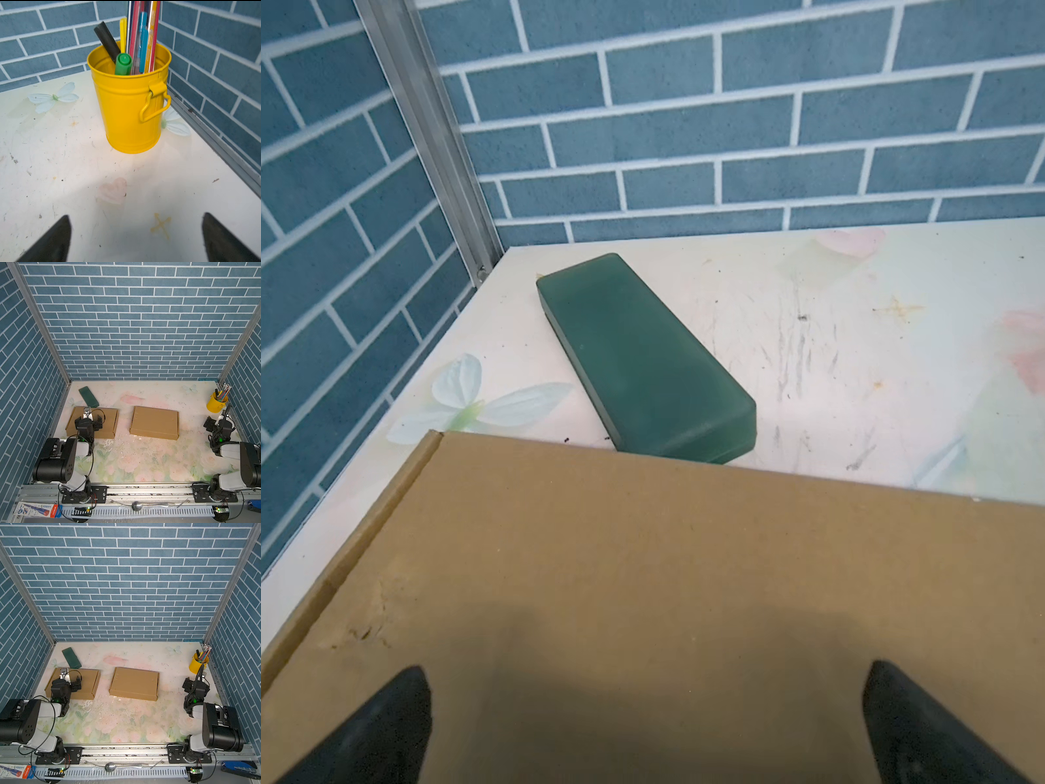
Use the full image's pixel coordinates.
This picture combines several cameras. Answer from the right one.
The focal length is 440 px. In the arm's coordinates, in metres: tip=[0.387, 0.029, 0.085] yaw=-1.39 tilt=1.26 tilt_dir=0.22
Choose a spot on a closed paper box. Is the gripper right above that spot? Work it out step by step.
Closed paper box: pixel (711, 576)
Spot straight below the gripper: (649, 717)
Gap right in the image ~ 0.019 m
Gap up in the image ~ 0.034 m
Image right, in the arm's axes = (cos(yaw), sin(yaw)) = (cos(-1.39), sin(-1.39)) = (0.180, -0.984)
Image up, in the arm's axes = (-sin(yaw), cos(yaw)) = (0.984, 0.180)
Move = gap right * image right + gap up * image up = 0.019 * (0.180, -0.984) + 0.034 * (0.984, 0.180) = (0.037, -0.013) m
New position = tip + move = (0.387, 0.029) + (0.037, -0.013) = (0.424, 0.016) m
Length of the move = sqrt(0.037**2 + (-0.013)**2) = 0.039 m
Lined up (within 0.02 m)? 0.039 >= 0.02, so no
